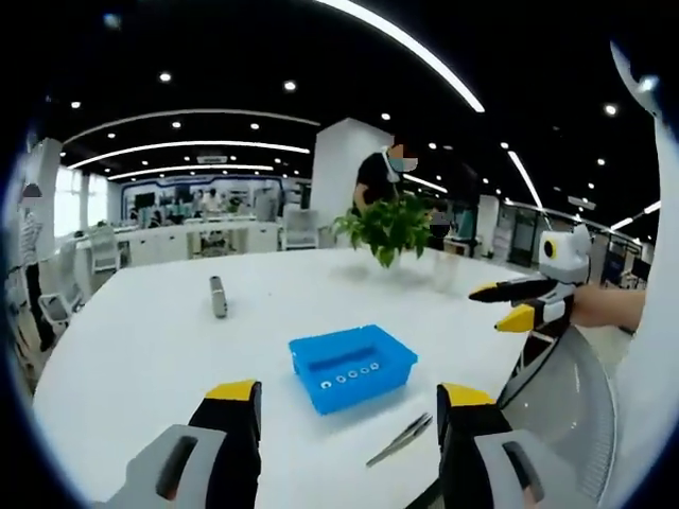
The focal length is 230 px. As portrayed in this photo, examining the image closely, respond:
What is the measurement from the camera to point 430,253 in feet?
5.133

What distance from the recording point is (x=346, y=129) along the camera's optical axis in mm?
2969

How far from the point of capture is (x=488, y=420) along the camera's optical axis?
61mm

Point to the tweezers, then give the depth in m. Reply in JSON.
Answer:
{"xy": [400, 439], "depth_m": 0.220}

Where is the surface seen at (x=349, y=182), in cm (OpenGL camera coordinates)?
(-3.4, 140.2, -312.3)

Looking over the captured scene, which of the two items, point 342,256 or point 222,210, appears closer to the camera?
point 342,256

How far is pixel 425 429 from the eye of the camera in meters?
0.233

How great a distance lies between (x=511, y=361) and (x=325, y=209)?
353.4cm

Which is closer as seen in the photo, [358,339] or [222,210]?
[358,339]

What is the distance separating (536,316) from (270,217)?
3.507 m

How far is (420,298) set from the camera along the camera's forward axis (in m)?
0.692

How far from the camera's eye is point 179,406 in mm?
200

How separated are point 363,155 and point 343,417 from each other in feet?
11.846

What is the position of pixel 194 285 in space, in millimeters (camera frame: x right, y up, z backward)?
(-514, -28, -603)

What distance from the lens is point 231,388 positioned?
8.6 centimetres

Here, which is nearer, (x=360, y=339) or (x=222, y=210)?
(x=360, y=339)

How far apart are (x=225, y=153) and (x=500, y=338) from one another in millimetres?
5916

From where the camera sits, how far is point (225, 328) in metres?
0.415
